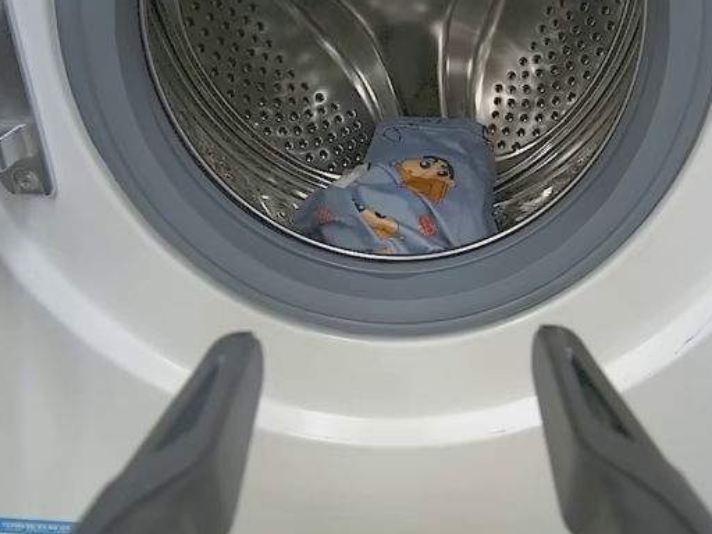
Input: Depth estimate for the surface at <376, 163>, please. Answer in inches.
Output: 21.2 inches
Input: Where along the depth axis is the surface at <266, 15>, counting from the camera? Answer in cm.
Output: 65.2 centimeters
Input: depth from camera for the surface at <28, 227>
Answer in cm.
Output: 38.1 centimeters
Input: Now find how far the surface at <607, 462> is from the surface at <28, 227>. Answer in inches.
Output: 14.5 inches
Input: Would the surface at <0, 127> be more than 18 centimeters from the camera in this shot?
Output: Yes
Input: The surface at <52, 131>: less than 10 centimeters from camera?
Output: No
